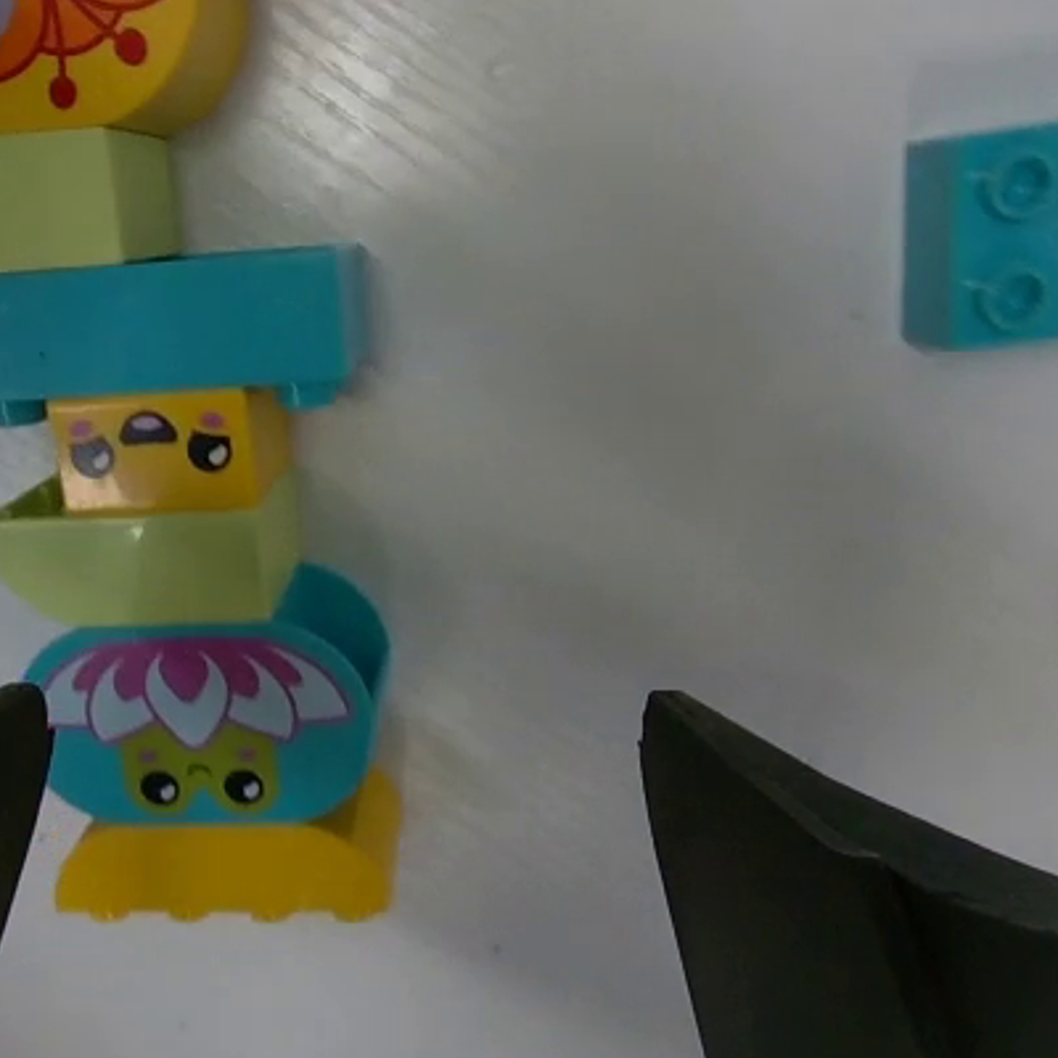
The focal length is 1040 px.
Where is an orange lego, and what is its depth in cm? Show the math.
Location: (183, 450)
Endpoints: (169, 395), (175, 511)
Span in pixels = √((175 − 169)² + (511 − 395)²) = 116 px
True span ≈ 1.8 cm
Distance from the camera = focal length × true span / span in pixels = 1040 × 1.8 / 116 = 16.1 cm
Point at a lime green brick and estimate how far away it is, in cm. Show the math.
Location: (54, 199)
Endpoints: (37, 133), (49, 267)
Span in pixels = √((49 − 37)² + (267 − 133)²) = 135 px
True span ≈ 1.9 cm
Distance from the camera = focal length × true span / span in pixels = 1040 × 1.9 / 135 = 14.6 cm
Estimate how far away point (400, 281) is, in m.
0.18
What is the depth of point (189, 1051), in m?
0.24
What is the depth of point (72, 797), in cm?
18.4
